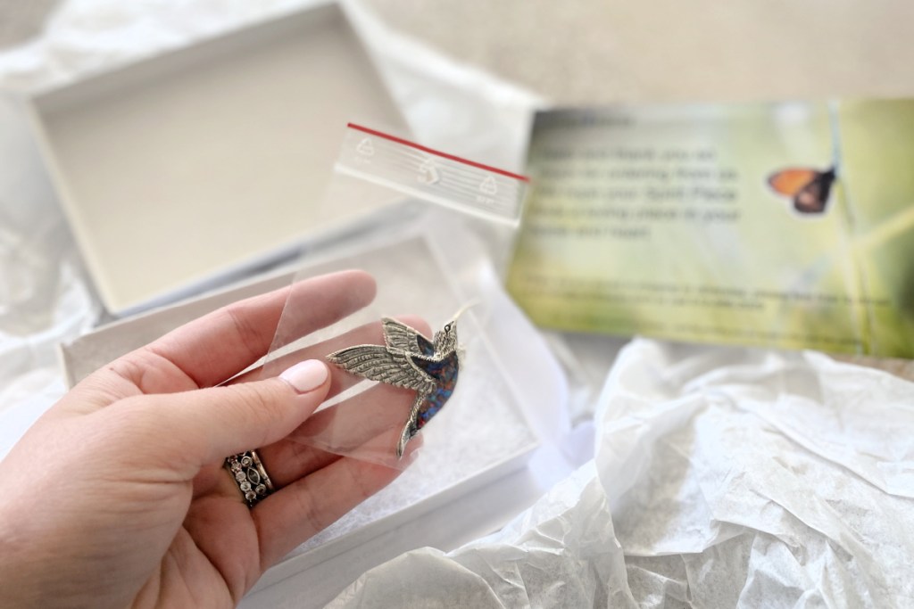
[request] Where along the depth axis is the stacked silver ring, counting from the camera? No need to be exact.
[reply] 34cm.
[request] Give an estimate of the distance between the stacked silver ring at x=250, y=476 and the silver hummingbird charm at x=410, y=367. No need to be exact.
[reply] 7cm.
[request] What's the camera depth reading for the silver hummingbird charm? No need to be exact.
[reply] 34cm.
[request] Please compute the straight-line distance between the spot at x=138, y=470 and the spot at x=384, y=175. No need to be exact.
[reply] 14cm.
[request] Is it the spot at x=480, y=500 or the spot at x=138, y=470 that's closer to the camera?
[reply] The spot at x=138, y=470.
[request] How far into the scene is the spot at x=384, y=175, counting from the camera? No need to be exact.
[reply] 37cm.
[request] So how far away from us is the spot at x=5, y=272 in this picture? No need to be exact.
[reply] 42cm.
